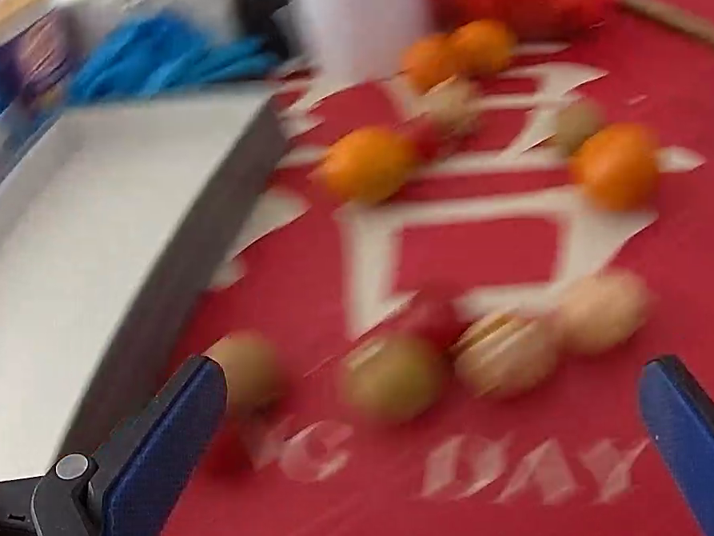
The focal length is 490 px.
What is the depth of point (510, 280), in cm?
18.0
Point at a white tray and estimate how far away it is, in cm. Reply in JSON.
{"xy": [40, 329], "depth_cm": 18.3}
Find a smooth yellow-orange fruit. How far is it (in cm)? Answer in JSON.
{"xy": [364, 166], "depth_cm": 19.7}
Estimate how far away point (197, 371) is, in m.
0.10
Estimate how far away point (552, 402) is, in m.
0.14
